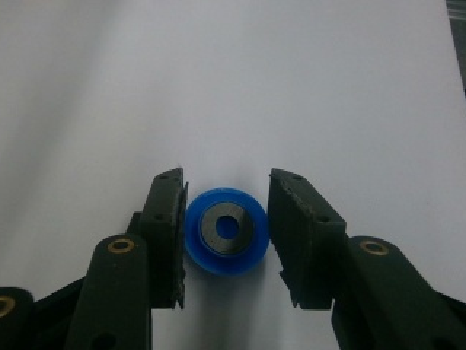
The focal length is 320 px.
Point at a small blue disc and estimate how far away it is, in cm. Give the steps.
Location: (226, 220)
Opposite edges: (227, 188), (227, 274)
Size in the image = 274 - 188 = 86 px
Real size ≈ 2.4 cm
Depth = focal length × real size / size in the image = 320 × 2.4 / 86 = 8.9 cm
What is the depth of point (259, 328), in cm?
10.8
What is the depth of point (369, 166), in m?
0.133
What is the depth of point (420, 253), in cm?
12.0
